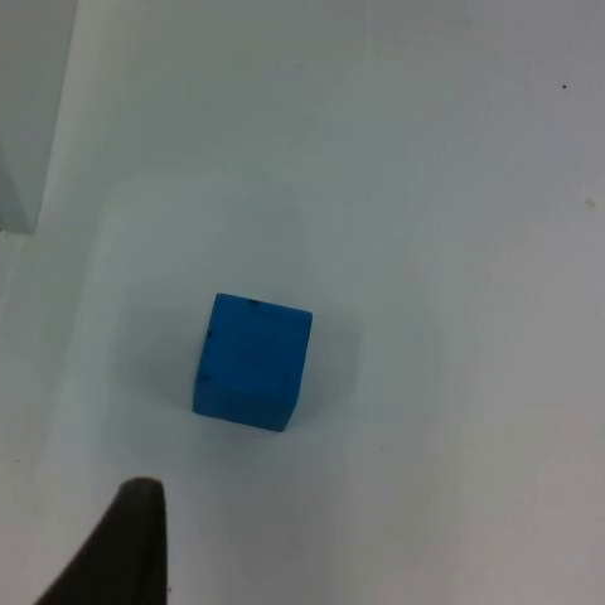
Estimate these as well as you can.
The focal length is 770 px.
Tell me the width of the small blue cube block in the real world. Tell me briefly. Approximately 2.0 inches.
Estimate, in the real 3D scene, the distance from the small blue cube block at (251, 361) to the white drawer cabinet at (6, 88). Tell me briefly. Roughly 7.2 inches.
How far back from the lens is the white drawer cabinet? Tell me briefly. About 15.2 inches.
